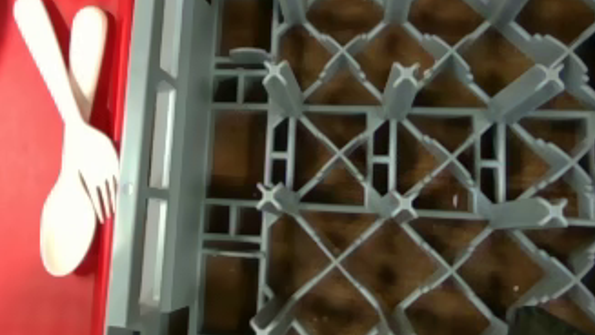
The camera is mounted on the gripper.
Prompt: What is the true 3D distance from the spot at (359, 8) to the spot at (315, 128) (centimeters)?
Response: 7.2 cm

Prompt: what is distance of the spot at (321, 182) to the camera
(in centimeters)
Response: 31.7 cm

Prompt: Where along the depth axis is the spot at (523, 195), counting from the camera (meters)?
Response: 0.307 m

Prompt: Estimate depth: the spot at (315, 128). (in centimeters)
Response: 31.5 cm

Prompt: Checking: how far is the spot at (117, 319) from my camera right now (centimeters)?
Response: 23.0 cm

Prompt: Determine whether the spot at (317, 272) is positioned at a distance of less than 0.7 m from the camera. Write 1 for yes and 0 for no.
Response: 1

